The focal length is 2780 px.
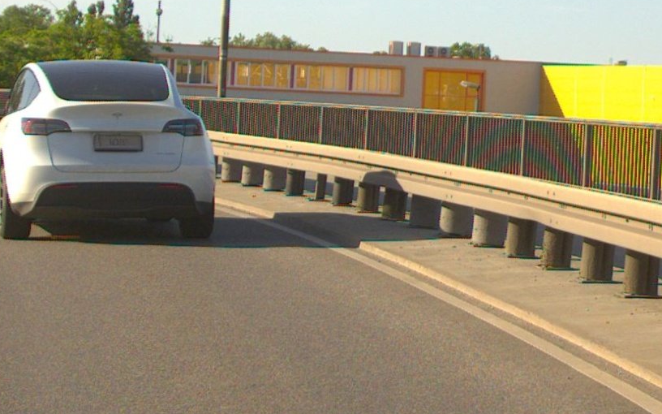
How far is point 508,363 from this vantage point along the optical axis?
14.7 metres

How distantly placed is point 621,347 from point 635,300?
2.53m

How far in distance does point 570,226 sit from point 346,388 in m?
7.32

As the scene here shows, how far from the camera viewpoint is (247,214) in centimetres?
2834

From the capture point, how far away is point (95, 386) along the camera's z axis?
13.3m

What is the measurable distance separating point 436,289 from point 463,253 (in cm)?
267

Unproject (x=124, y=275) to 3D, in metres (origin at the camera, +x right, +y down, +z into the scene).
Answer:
(-1.50, 0.49, 20.31)

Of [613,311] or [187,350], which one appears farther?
[613,311]

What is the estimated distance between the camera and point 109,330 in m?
16.3

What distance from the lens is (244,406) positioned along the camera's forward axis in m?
12.5

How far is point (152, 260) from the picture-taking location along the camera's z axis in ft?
72.0

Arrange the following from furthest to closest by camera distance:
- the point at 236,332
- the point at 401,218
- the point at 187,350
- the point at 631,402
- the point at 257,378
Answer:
the point at 401,218 > the point at 236,332 > the point at 187,350 > the point at 257,378 > the point at 631,402

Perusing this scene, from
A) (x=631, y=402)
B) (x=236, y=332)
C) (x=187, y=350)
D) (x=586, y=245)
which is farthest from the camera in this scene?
(x=586, y=245)

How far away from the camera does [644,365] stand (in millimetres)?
14357

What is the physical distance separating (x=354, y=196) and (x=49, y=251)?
7.89 m

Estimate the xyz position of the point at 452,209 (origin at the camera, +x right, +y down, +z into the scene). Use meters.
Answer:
(1.12, 0.03, 25.68)

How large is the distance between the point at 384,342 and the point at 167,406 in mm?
3317

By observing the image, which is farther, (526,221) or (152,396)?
(526,221)

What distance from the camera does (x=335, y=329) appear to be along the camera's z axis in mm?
16487

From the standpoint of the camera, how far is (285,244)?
24201mm

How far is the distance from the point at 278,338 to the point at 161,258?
256 inches

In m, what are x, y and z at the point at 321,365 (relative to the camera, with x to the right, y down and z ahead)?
(-0.05, 0.81, 14.34)

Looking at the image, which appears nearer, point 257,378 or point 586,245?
point 257,378
